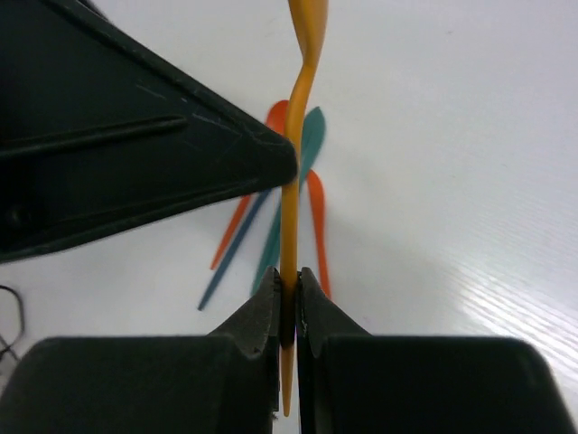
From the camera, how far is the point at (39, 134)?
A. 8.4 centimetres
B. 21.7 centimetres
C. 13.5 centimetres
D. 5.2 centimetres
A
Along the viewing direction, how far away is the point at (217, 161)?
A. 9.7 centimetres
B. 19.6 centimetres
A
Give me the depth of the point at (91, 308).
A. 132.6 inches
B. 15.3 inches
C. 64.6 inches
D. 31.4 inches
B
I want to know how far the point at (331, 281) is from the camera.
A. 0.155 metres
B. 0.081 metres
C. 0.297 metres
C
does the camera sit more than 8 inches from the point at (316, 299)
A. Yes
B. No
B
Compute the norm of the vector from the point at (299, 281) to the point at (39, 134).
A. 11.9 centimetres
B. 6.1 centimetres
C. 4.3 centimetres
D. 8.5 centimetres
D
